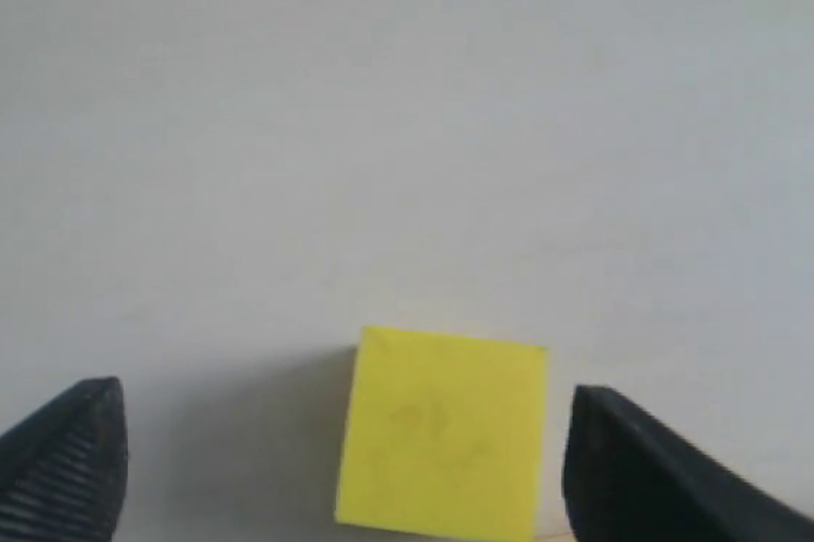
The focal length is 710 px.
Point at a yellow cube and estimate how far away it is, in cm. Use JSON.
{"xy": [446, 407], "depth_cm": 22.1}
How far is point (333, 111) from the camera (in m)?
0.310
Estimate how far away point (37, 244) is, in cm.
30.4
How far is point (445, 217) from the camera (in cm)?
29.7
